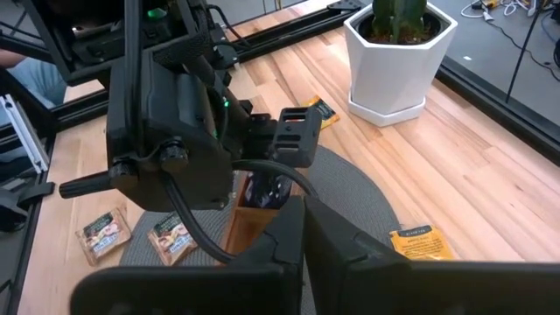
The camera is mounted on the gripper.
What distance separates pixel (142,243) from the camera?
(a) 11 centimeters
(b) 40 centimeters
(c) 21 centimeters
Answer: b
Need to know the nearer one: pixel (234,35) or pixel (25,179).
(a) pixel (234,35)
(b) pixel (25,179)
Answer: b
what is distance of pixel (362,157) to the camera
(a) 92 centimeters
(b) 20 centimeters
(c) 43 centimeters
Answer: c
Guess how far pixel (172,145) is from the lens.
(a) 8 centimeters
(b) 14 centimeters
Answer: b
